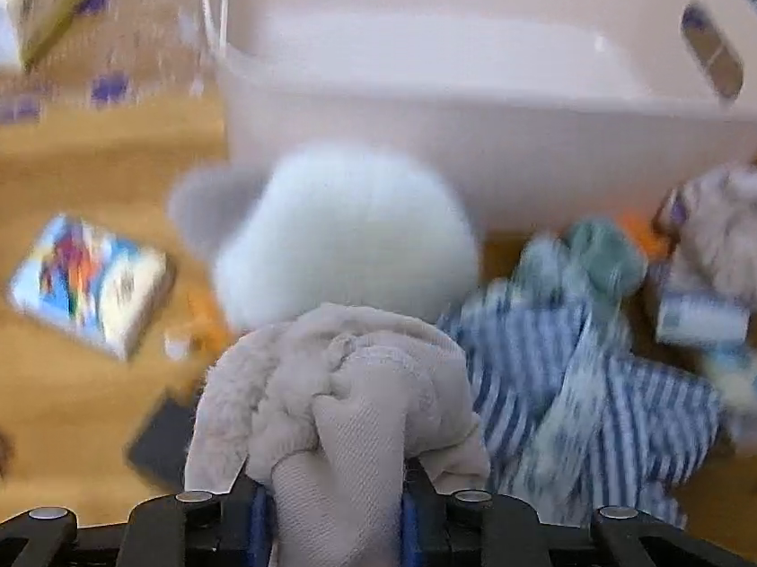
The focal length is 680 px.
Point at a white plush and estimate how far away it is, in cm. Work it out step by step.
Position in the image: (363, 227)
Edges: (228, 240), (471, 229)
Size in pixels = sqrt((471 - 228)^2 + (240 - 229)^2) = 243 px
True size ≈ 9.1 cm
Distance = focal length * true size / size in pixels = 680 * 9.1 / 243 = 25.5 cm
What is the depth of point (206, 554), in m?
0.10
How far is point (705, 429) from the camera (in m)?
0.25
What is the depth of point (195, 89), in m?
0.38
